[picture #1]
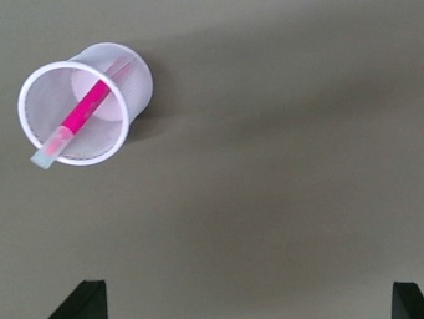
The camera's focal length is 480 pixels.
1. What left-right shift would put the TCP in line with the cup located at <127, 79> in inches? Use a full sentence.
To line the gripper up with the cup located at <127, 79>, it needs to move 4.9 in left.
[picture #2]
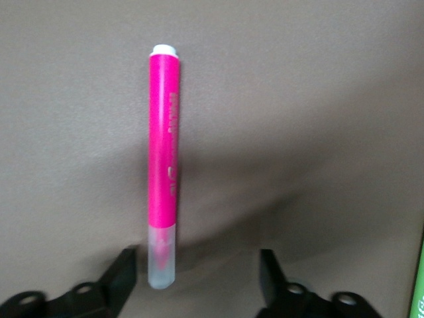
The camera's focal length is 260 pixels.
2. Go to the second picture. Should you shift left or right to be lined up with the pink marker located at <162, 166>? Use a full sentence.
In the photo, the pink marker located at <162, 166> is found to the left of the gripper.
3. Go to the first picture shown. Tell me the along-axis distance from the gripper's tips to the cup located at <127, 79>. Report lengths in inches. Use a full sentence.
The along-axis distance from the fingertips to the cup located at <127, 79> works out to 10.3 in.
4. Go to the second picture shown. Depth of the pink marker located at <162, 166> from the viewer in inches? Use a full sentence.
The pink marker located at <162, 166> has a depth from the camera of 5.2 in.
